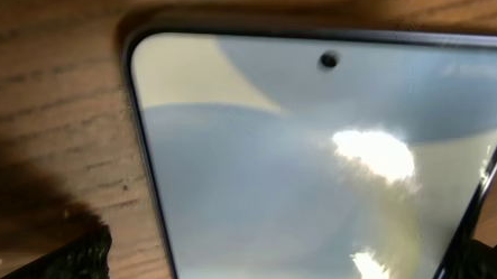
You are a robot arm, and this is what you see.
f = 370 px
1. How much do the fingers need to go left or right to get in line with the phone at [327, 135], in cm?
1 centimetre to the right.
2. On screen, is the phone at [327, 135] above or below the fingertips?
In the 2D image, the phone at [327, 135] is above the fingertips.
